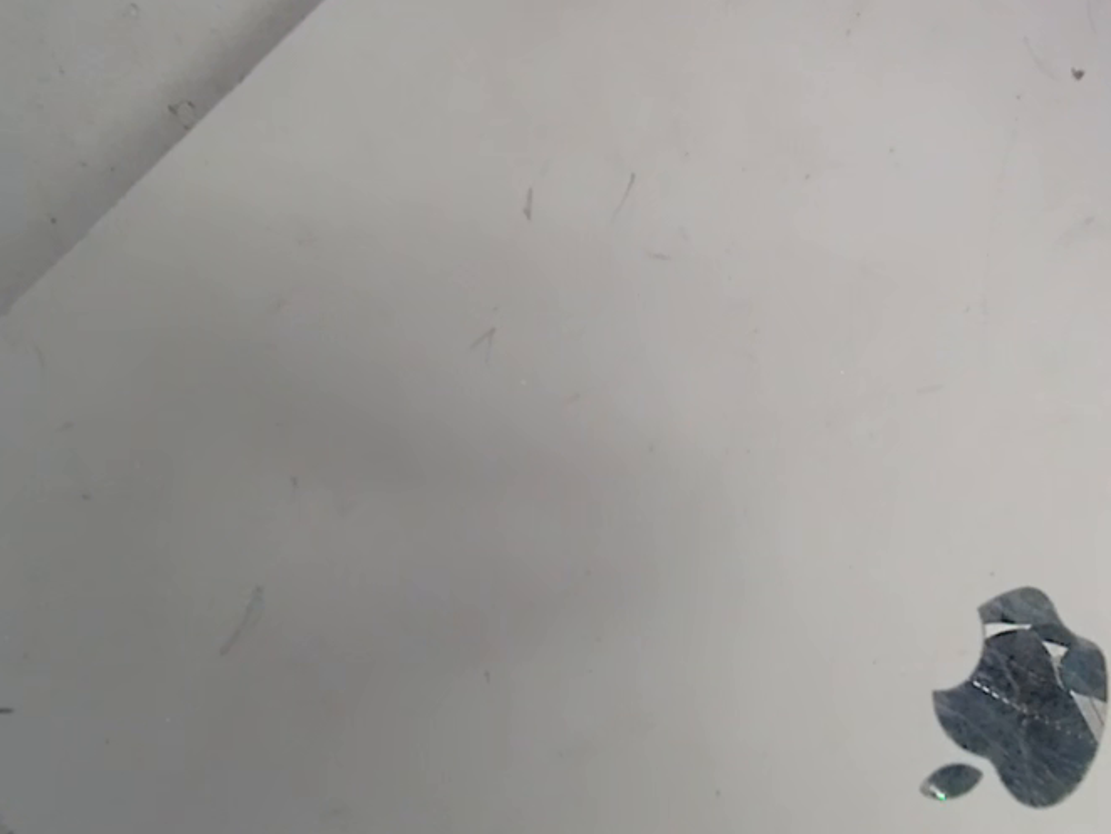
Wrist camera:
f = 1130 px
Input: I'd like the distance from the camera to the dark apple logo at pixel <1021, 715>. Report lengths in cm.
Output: 18.5
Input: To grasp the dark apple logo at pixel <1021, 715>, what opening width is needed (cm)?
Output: 2.5
